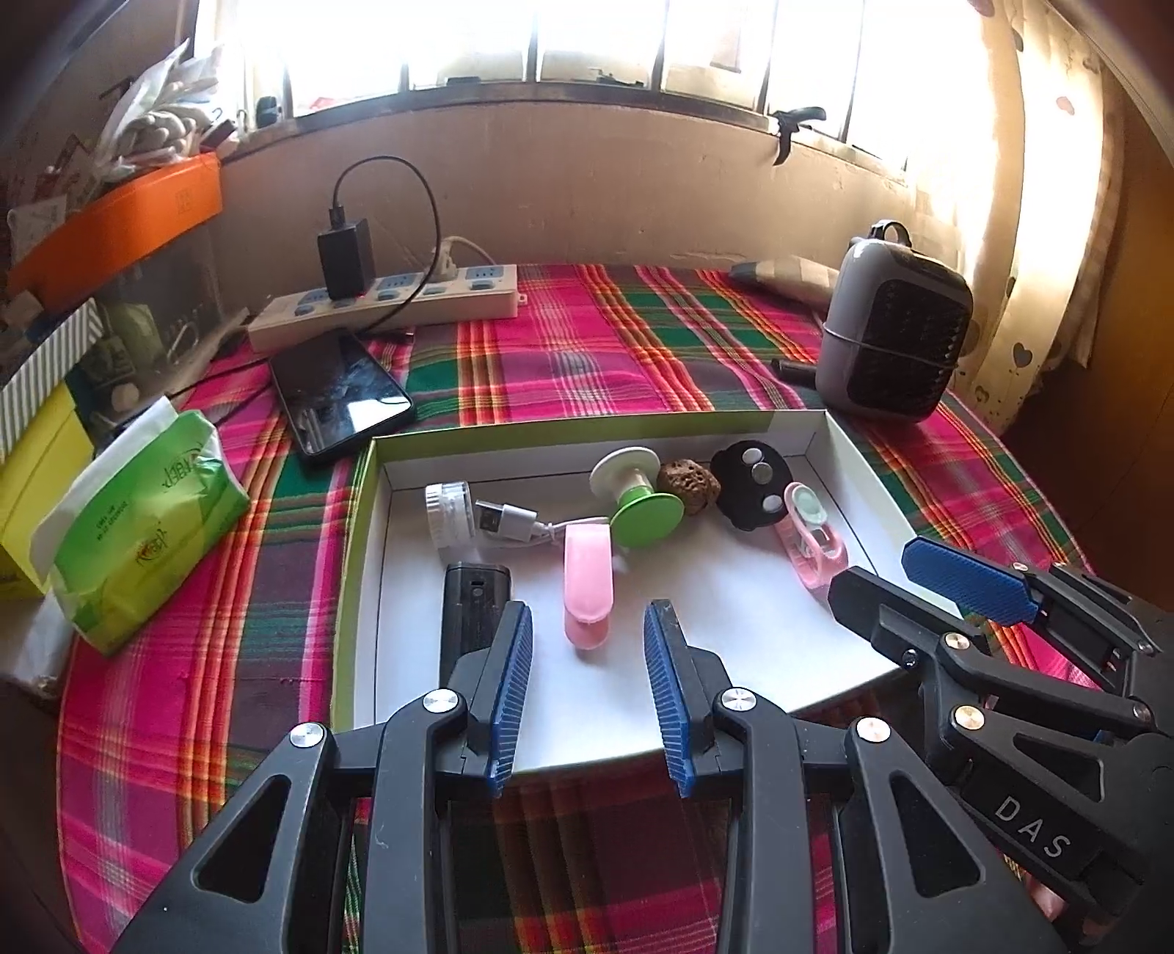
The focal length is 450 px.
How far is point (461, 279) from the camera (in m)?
0.35
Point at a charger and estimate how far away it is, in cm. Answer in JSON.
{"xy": [346, 260], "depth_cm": 30.3}
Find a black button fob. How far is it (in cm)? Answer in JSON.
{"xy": [753, 485], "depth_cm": 20.7}
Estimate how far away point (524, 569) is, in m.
0.19
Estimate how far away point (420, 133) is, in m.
0.34
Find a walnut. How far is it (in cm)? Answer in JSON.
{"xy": [679, 479], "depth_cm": 20.0}
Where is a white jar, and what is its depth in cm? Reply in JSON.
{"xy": [448, 507], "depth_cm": 17.7}
